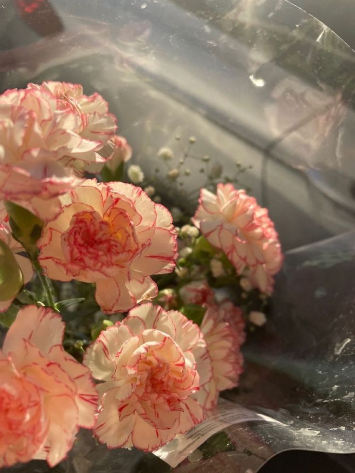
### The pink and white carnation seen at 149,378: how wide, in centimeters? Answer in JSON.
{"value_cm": 5.8}

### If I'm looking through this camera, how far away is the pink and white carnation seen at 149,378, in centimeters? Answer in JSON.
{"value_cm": 29.8}

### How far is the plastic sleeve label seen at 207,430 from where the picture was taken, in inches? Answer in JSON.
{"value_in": 13.8}

